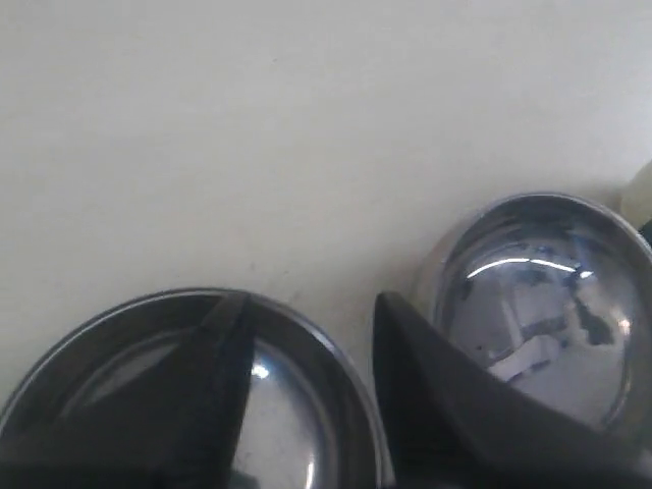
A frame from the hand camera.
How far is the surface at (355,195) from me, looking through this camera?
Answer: 0.280 m.
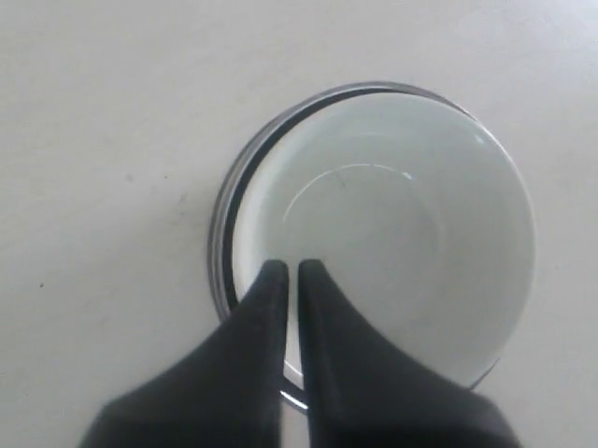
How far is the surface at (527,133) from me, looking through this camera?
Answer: 0.300 m.
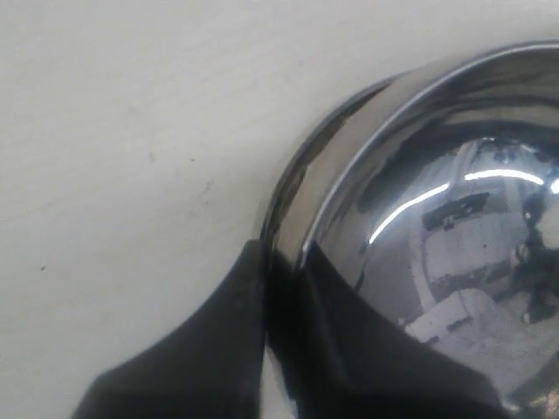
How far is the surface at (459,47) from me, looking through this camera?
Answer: 0.215 m.
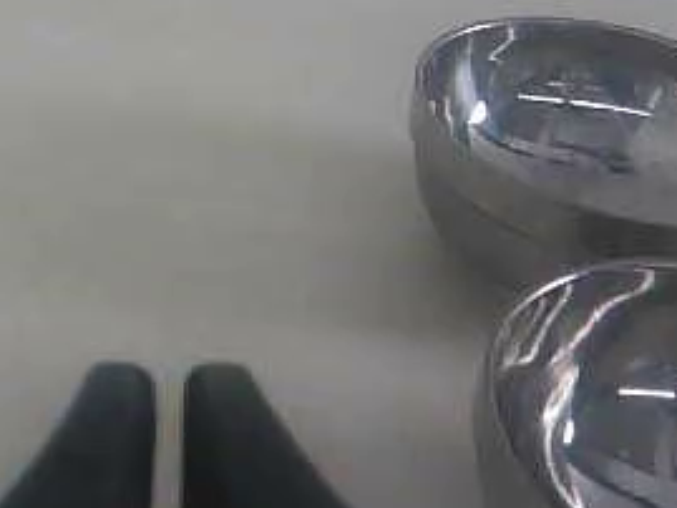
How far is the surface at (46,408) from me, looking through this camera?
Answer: 0.367 m.
